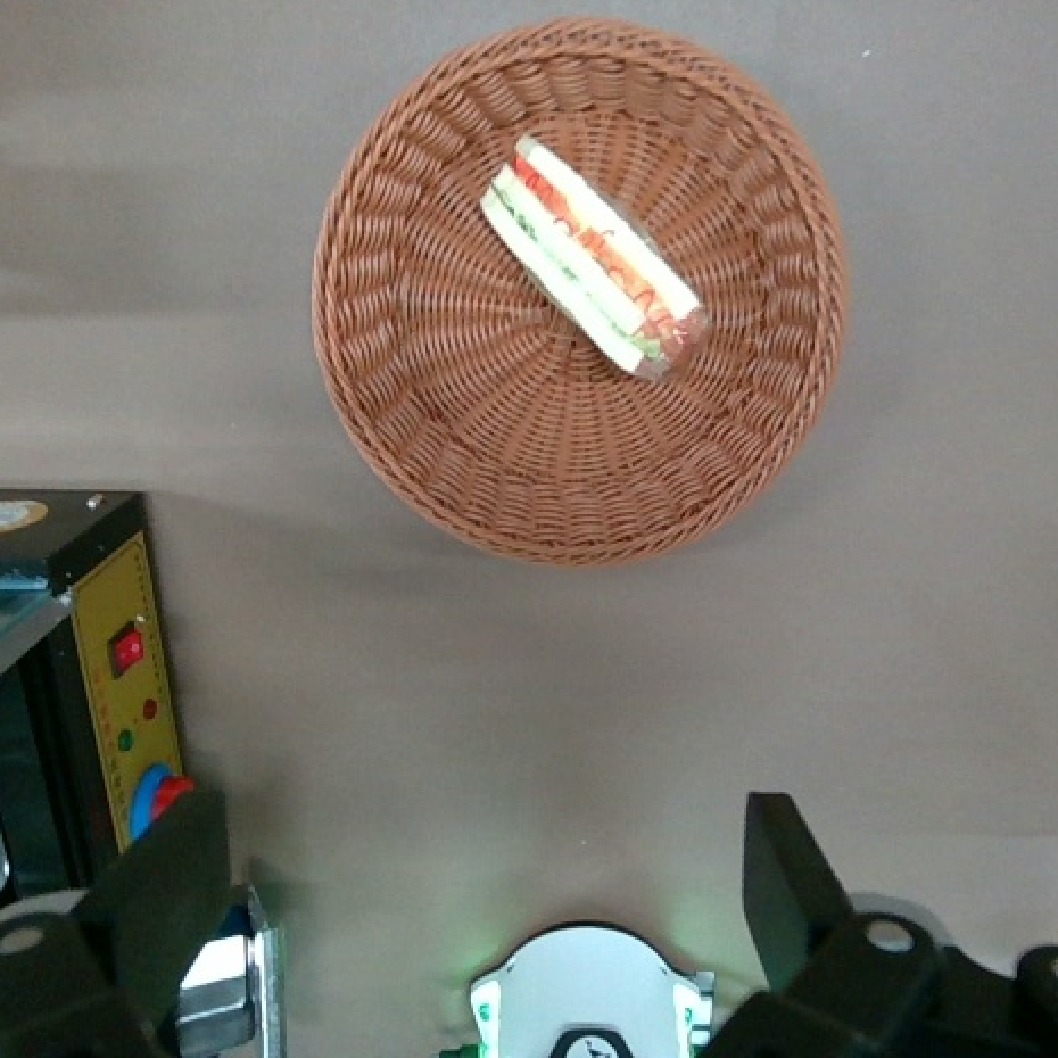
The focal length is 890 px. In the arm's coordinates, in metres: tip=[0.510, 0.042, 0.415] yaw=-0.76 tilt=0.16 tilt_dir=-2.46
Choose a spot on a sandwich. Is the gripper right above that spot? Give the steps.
Sandwich: at (594, 255)
Where the gripper would land: (547, 400)
Gap right in the picture ≈ 0.027 m
Gap up in the picture ≈ 0.088 m
Picture right, in the arm's axes = (cos(yaw), sin(yaw)) = (cos(-0.76), sin(-0.76)) = (0.725, -0.689)
Picture up, in the arm's axes = (-sin(yaw), cos(yaw)) = (0.689, 0.725)
Move = gap right · picture right + gap up · picture up = 0.027 · (0.725, -0.689) + 0.088 · (0.689, 0.725) = (0.080, 0.045) m
Target = tip + move = (0.510, 0.042) + (0.080, 0.045) = (0.590, 0.087) m
Length of the move = √(0.080² + 0.045²) = 0.092 m
Lined up (within 0.02 m)? 0.092 ≥ 0.02, so no
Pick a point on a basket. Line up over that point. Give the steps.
Basket: at (422, 399)
Where the gripper would land: (547, 400)
Gap right in the picture ≈ -0.078 m
Gap up in the picture ≈ 0.002 m
Picture right, in the arm's axes = (cos(yaw), sin(yaw)) = (cos(-0.76), sin(-0.76)) = (0.725, -0.689)
Picture up, in the arm's axes = (-sin(yaw), cos(yaw)) = (0.689, 0.725)
Move = gap right · picture right + gap up · picture up = -0.078 · (0.725, -0.689) + 0.002 · (0.689, 0.725) = (-0.055, 0.055) m
Target = tip + move = (0.510, 0.042) + (-0.055, 0.055) = (0.455, 0.097) m
Length of the move = √((-0.055)² + 0.055²) = 0.078 m
Already lined up (within 0.02 m)? 0.078 ≥ 0.02, so no
